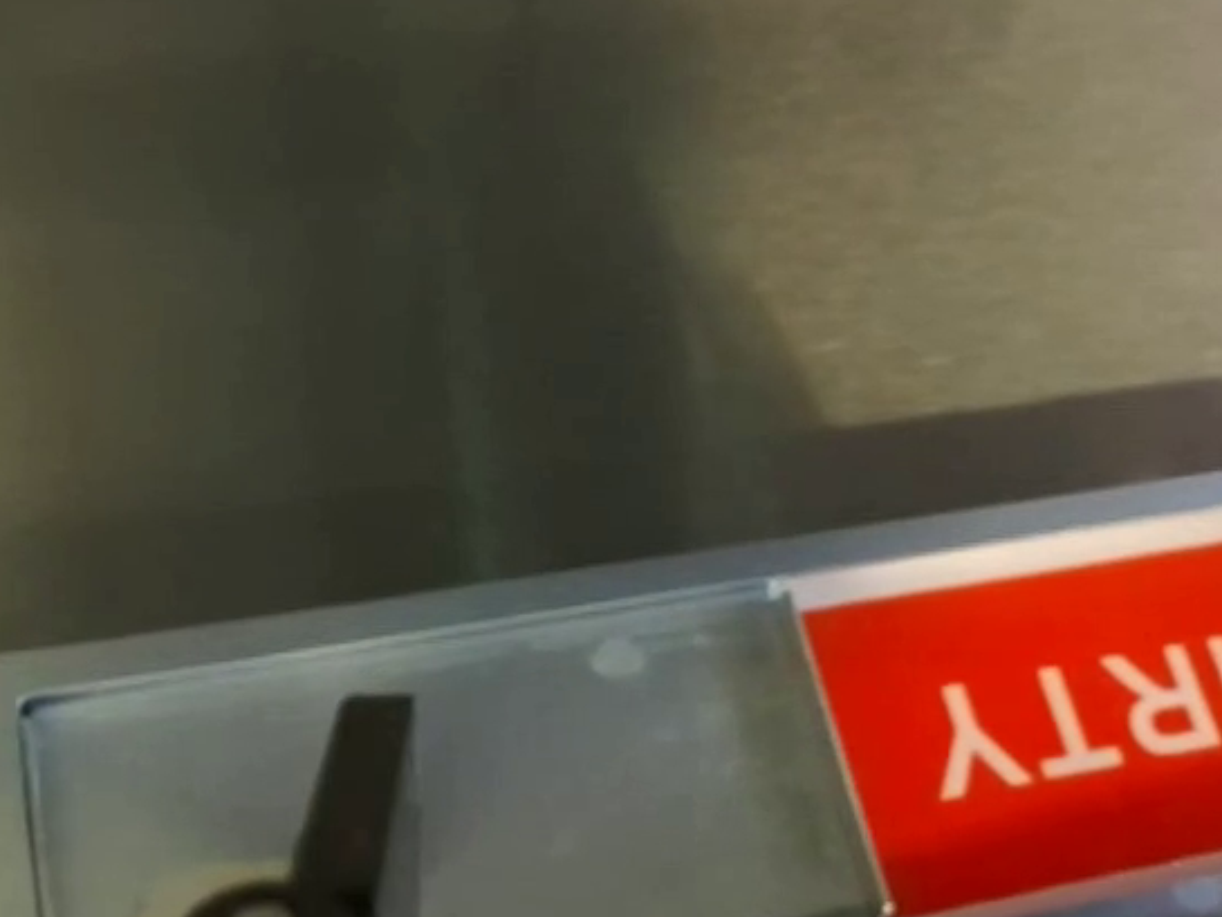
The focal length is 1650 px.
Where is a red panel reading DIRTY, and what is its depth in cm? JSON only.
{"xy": [1077, 707], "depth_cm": 18.7}
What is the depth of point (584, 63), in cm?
22.5
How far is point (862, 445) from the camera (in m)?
0.207
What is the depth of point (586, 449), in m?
0.200
